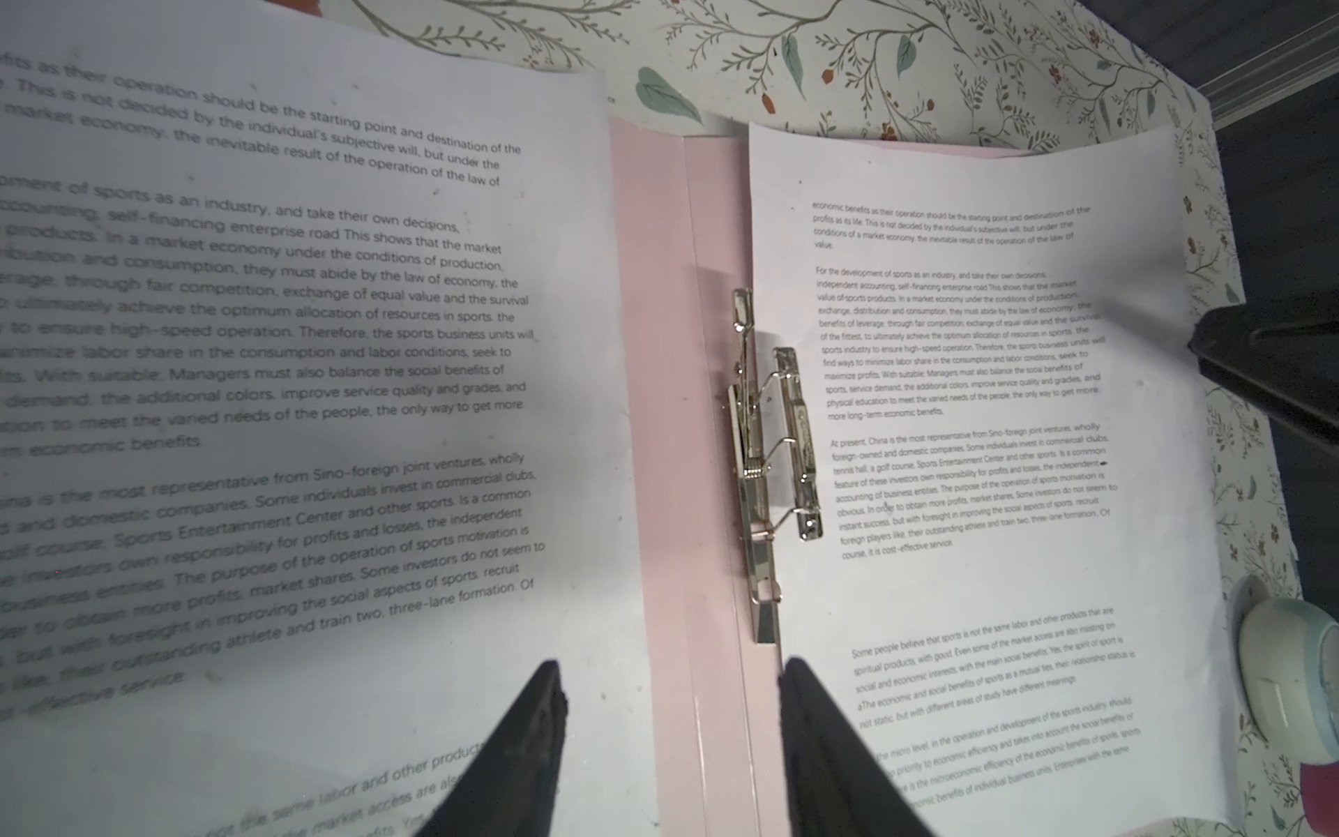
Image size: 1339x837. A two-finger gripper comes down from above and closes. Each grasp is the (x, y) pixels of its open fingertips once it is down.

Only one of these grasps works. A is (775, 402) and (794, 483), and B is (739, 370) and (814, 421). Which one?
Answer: B

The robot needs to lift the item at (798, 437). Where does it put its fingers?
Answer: [[752, 445], [815, 440]]

